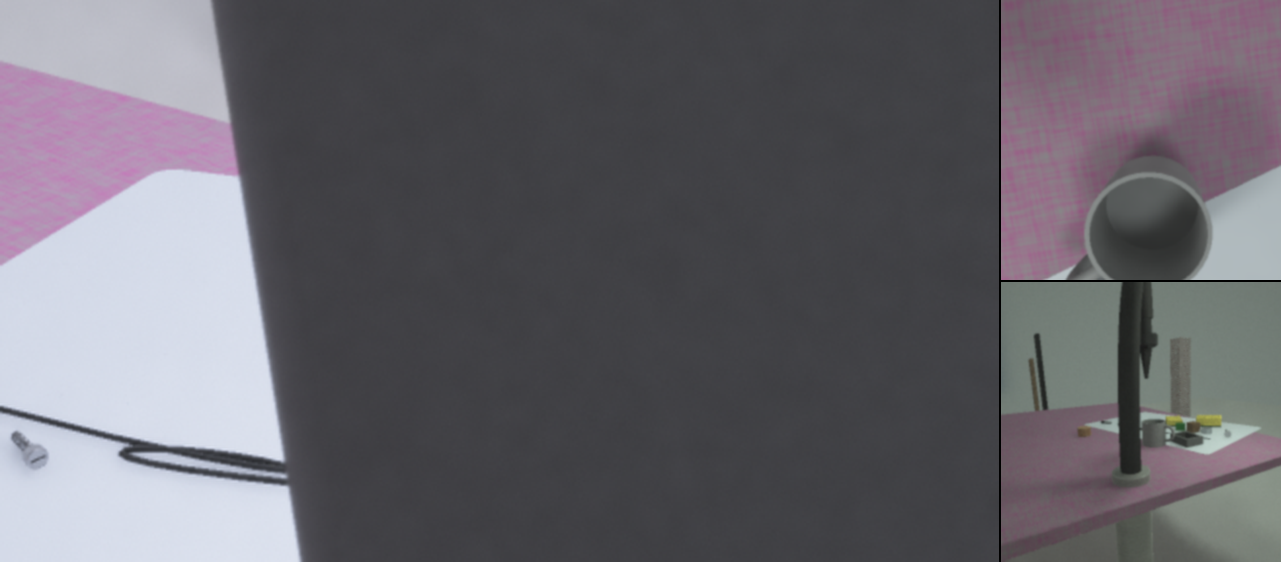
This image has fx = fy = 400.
Distance from camera to the spot at pixel (x=1096, y=250): does it exceed 5 inches? (yes/no)
Yes
Depth of the mug at (x=1146, y=229) from the viewer? Use inches. Round it.
13
How far into the scene is the spot at pixel (x=1032, y=91), counting from the camera? Use inches. Round it.
13
Give the depth of the spot at pixel (x=1173, y=85) relative to the camera. Use inches. Round it.
12
How far is the mug at (x=1146, y=229) from the spot at pixel (x=1210, y=59)? Use inches. Round it.
6
Depth estimate for the spot at pixel (x=1131, y=17), please. Use inches. Round it.
12
Find the distance between the spot at pixel (x=1164, y=189) and the camera. Use inches. Round it.
13
